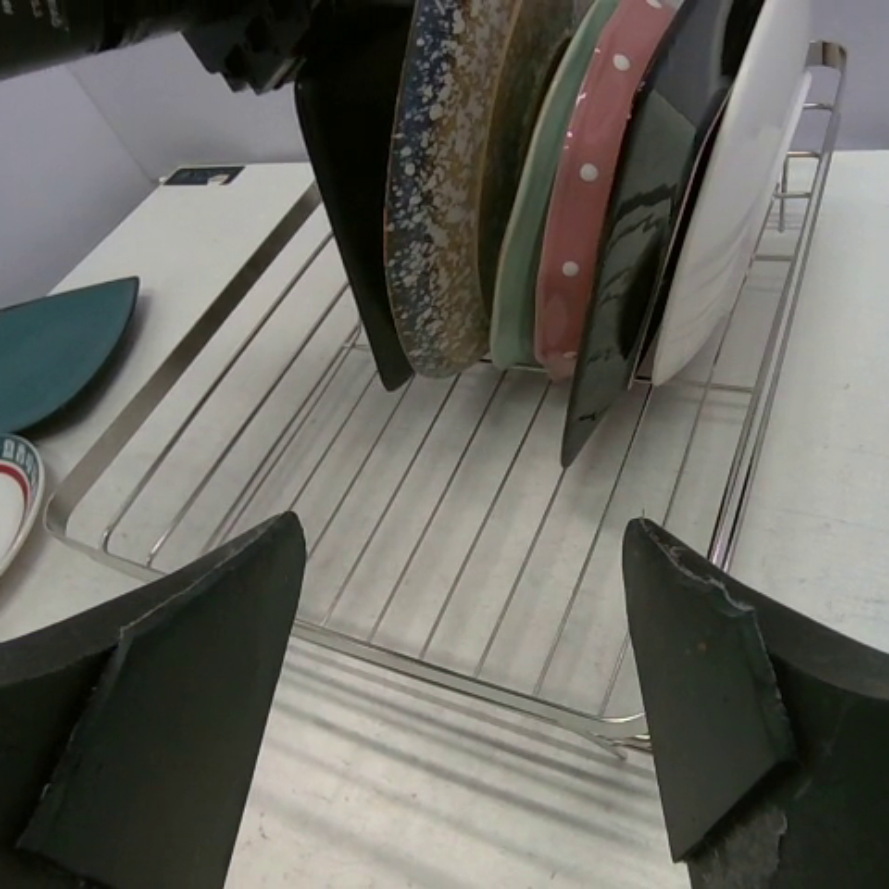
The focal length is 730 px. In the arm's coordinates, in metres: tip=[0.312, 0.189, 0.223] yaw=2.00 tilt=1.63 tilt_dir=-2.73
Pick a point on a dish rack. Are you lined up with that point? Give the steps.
Dish rack: at (463, 573)
Spot straight below the gripper: (620, 820)
Offset right in the image ~ -0.069 m
Offset up in the image ~ 0.127 m
Image right, in the arm's axes = (cos(yaw), sin(yaw)) = (cos(2.00), sin(2.00)) = (-0.416, 0.909)
Image up, in the arm's axes = (-sin(yaw), cos(yaw)) = (-0.909, -0.416)
Move = offset right * image right + offset up * image up = -0.069 * (-0.416, 0.909) + 0.127 * (-0.909, -0.416) = (-0.087, -0.116) m
New position = tip + move = (0.312, 0.189) + (-0.087, -0.116) = (0.225, 0.073) m
Distance to move = sqrt((-0.087)**2 + (-0.116)**2) = 0.145 m
Lined up (within 0.02 m)? 0.145 >= 0.02, so no
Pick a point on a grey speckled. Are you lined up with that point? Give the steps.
Grey speckled: at (460, 36)
Spot straight below the gripper: (620, 820)
Offset right in the image ~ 0.004 m
Offset up in the image ~ 0.185 m
Image right, in the arm's axes = (cos(yaw), sin(yaw)) = (cos(2.00), sin(2.00)) = (-0.416, 0.909)
Image up, in the arm's axes = (-sin(yaw), cos(yaw)) = (-0.909, -0.416)
Move = offset right * image right + offset up * image up = 0.004 * (-0.416, 0.909) + 0.185 * (-0.909, -0.416) = (-0.170, -0.073) m
New position = tip + move = (0.312, 0.189) + (-0.170, -0.073) = (0.142, 0.116) m
Distance to move = sqrt((-0.170)**2 + (-0.073)**2) = 0.185 m
Lined up (within 0.02 m)? 0.185 >= 0.02, so no
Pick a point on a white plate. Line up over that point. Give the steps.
White plate: at (773, 82)
Spot straight below the gripper: (620, 820)
Offset right in the image ~ 0.109 m
Offset up in the image ~ 0.191 m
Image right, in the arm's axes = (cos(yaw), sin(yaw)) = (cos(2.00), sin(2.00)) = (-0.416, 0.909)
Image up, in the arm's axes = (-sin(yaw), cos(yaw)) = (-0.909, -0.416)
Move = offset right * image right + offset up * image up = 0.109 * (-0.416, 0.909) + 0.191 * (-0.909, -0.416) = (-0.219, 0.020) m
New position = tip + move = (0.312, 0.189) + (-0.219, 0.020) = (0.093, 0.209) m
Distance to move = sqrt((-0.219)**2 + 0.020**2) = 0.220 m
Lined up already (within 0.02 m)? 0.220 >= 0.02, so no
